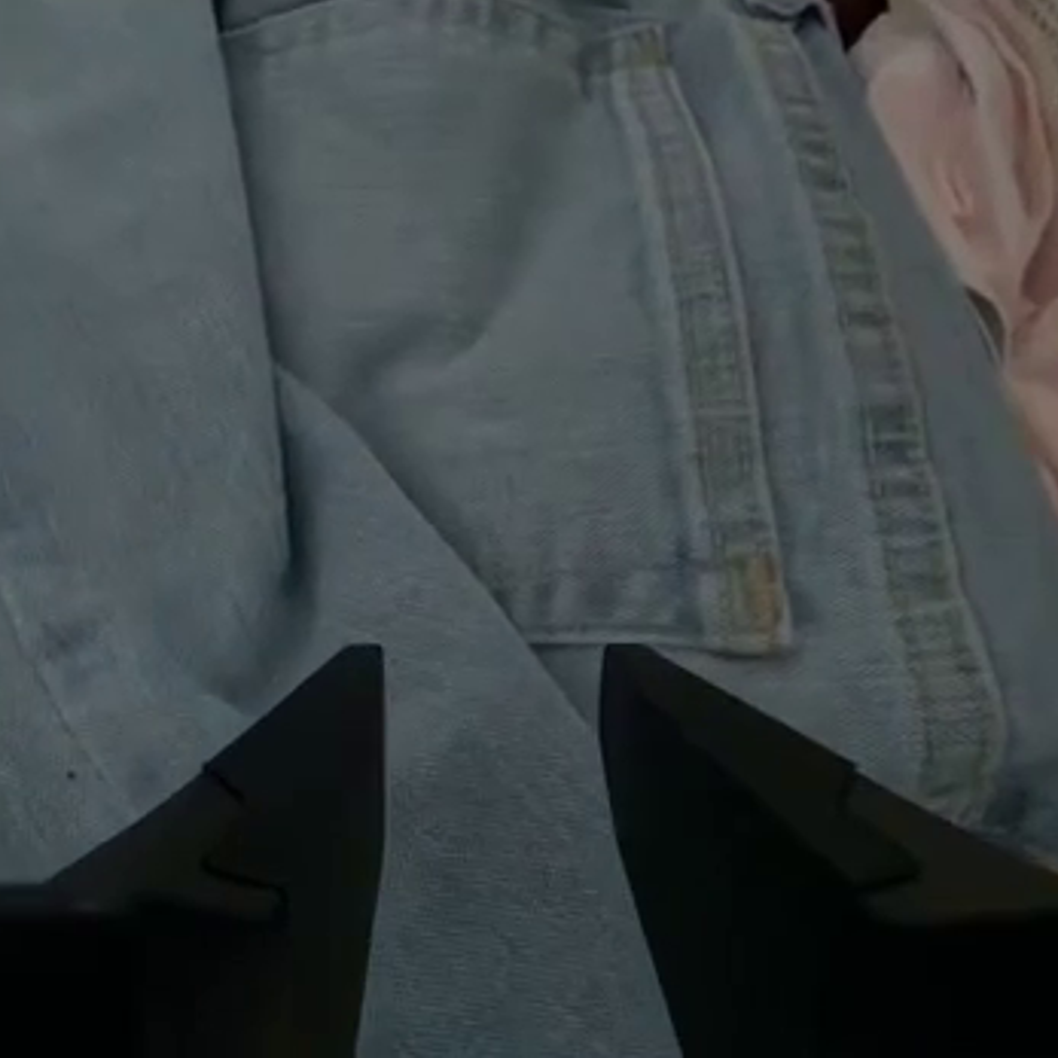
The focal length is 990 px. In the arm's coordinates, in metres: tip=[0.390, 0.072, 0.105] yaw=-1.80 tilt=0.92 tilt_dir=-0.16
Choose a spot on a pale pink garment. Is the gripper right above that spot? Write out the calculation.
Pale pink garment: at (1016, 190)
Going straight down, the gripper lands at: (494, 792)
Error right in the image: about 0.114 m
Error up in the image: about 0.123 m
Image right, in the arm's axes = (cos(yaw), sin(yaw)) = (cos(-1.80), sin(-1.80)) = (-0.227, -0.974)
Image up, in the arm's axes = (-sin(yaw), cos(yaw)) = (0.974, -0.227)
Move = error right * image right + error up * image up = 0.114 * (-0.227, -0.974) + 0.123 * (0.974, -0.227) = (0.094, -0.139) m
Goal = tip + move = (0.390, 0.072) + (0.094, -0.139) = (0.484, -0.067) m
Distance to move = sqrt(0.094^2 + (-0.139)^2) = 0.168 m
Lined up (within 0.02 m)? 0.168 >= 0.02, so no
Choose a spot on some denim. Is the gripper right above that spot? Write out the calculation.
Denim: at (318, 306)
Going straight down, the gripper lands at: (494, 792)
Error right in the image: about -0.029 m
Error up in the image: about 0.094 m
Image right, in the arm's axes = (cos(yaw), sin(yaw)) = (cos(-1.80), sin(-1.80)) = (-0.227, -0.974)
Image up, in the arm's axes = (-sin(yaw), cos(yaw)) = (0.974, -0.227)
Move = error right * image right + error up * image up = -0.029 * (-0.227, -0.974) + 0.094 * (0.974, -0.227) = (0.098, 0.007) m
Goal = tip + move = (0.390, 0.072) + (0.098, 0.007) = (0.488, 0.079) m
Distance to move = sqrt(0.098^2 + 0.007^2) = 0.098 m
Lined up (within 0.02 m)? 0.098 >= 0.02, so no
